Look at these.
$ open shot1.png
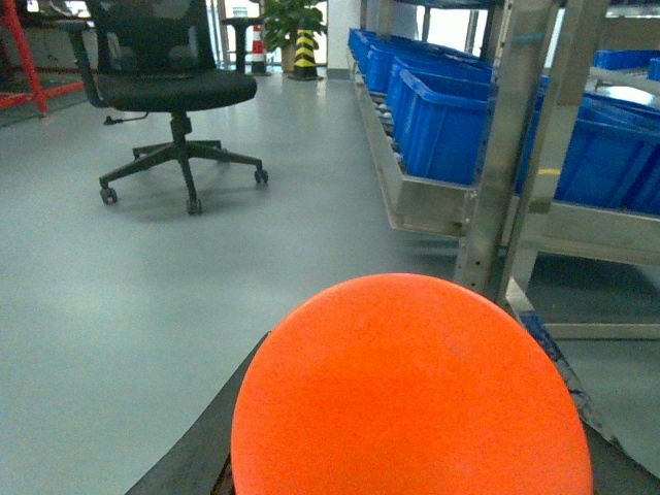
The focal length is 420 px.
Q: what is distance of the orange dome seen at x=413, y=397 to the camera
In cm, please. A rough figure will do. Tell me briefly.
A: The orange dome seen at x=413, y=397 sits about 7 centimeters away.
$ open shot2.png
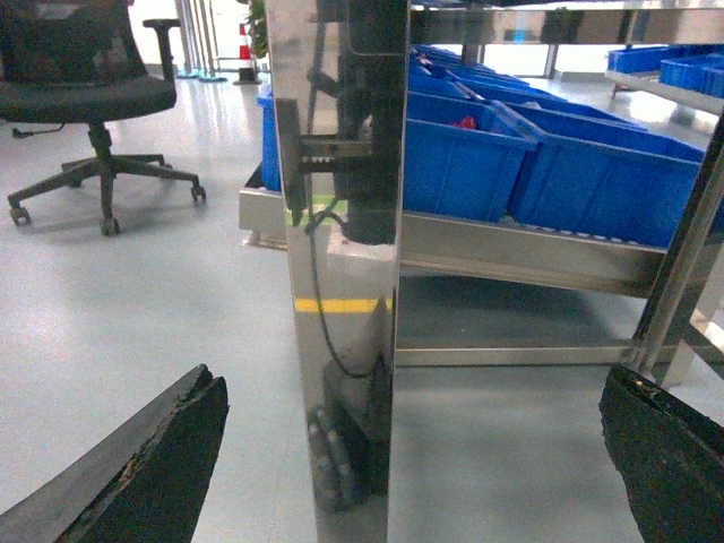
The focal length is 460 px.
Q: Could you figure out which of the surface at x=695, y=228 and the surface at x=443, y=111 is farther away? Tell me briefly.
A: the surface at x=443, y=111
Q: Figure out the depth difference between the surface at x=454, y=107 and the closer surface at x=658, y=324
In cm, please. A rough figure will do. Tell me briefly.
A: 22 centimeters.
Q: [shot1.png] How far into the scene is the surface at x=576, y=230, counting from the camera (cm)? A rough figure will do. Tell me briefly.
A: It's roughly 84 centimeters from the lens.
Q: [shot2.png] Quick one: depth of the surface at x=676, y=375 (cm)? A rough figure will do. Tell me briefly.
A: About 84 centimeters from the camera.
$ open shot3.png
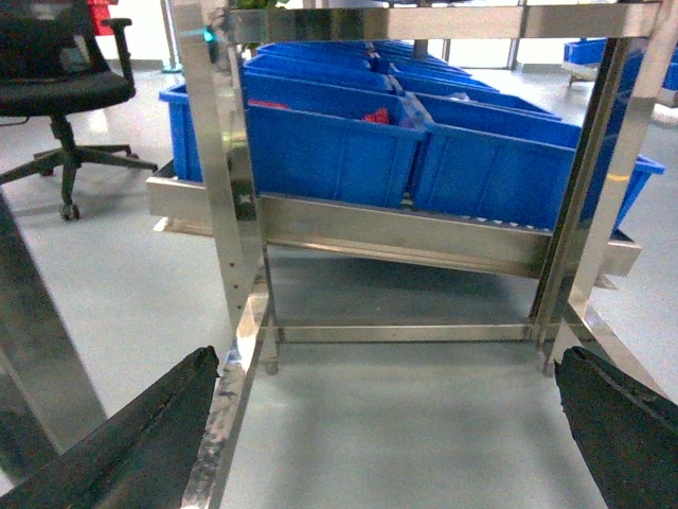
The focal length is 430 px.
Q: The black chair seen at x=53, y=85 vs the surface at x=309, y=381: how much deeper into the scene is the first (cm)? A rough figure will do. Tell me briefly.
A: 58 centimeters behind.
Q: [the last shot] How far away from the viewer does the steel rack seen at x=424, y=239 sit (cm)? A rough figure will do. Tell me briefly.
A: I'd say 84 centimeters.
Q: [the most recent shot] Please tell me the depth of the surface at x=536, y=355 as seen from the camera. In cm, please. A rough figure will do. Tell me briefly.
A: 93 centimeters, roughly.
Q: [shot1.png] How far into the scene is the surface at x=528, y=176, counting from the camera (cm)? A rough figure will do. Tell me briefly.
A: The camera is 67 centimeters from the surface at x=528, y=176.
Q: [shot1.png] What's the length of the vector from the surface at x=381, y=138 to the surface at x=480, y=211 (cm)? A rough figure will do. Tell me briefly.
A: Roughly 44 centimeters in a straight line.
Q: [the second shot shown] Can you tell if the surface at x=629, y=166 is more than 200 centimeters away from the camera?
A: No
